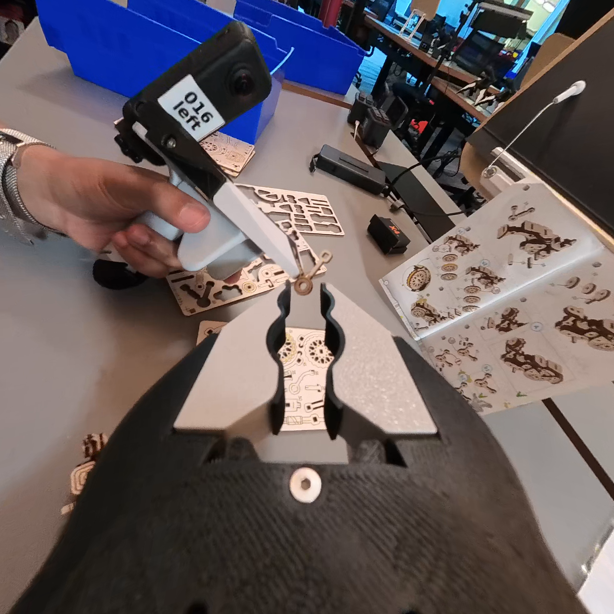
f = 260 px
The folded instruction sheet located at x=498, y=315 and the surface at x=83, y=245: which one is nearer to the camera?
the surface at x=83, y=245

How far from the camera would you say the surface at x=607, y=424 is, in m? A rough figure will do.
about 0.32 metres

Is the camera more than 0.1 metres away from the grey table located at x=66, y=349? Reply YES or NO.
YES

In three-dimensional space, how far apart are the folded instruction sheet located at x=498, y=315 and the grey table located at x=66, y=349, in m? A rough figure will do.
about 0.35 metres

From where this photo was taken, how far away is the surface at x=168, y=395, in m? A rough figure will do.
about 0.07 metres

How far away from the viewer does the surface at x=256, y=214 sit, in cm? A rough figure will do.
about 15 centimetres

